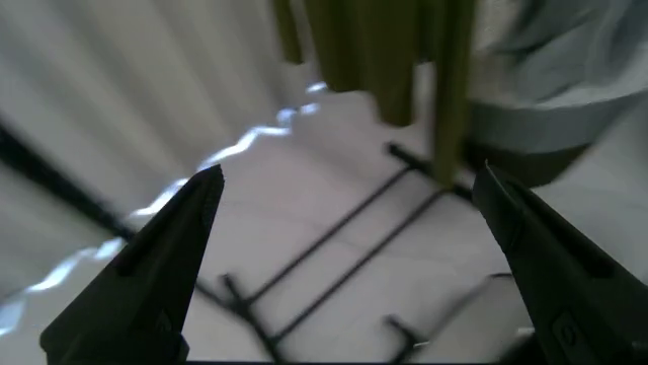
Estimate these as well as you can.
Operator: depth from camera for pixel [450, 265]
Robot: approx. 91.0 cm
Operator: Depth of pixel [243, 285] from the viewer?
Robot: approx. 101.5 cm
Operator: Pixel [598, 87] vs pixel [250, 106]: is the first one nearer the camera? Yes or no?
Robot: yes
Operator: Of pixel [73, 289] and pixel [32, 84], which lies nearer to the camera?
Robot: pixel [32, 84]
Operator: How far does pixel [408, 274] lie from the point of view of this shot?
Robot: approx. 91.9 cm
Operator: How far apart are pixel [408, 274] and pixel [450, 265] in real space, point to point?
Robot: approx. 11.6 cm
